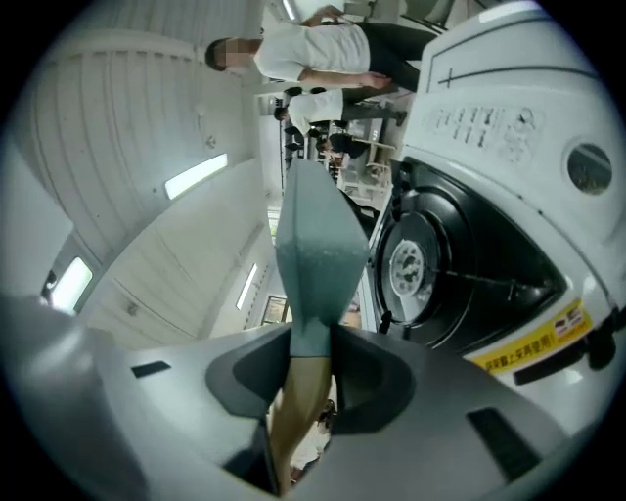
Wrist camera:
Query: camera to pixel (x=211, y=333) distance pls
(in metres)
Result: Somewhere near 2.016 m.
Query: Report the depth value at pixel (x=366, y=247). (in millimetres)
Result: Looks like 83 mm.
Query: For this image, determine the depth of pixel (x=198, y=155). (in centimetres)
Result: Around 160.3 cm.
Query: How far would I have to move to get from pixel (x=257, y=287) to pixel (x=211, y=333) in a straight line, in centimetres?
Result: Around 232.5 cm, point to point.
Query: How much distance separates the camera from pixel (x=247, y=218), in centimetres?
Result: It's about 343.8 cm away.
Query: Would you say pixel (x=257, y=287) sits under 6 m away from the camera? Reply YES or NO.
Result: YES
